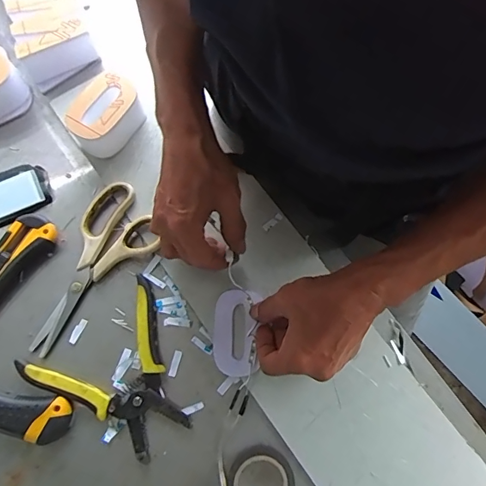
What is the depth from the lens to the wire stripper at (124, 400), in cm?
40.5
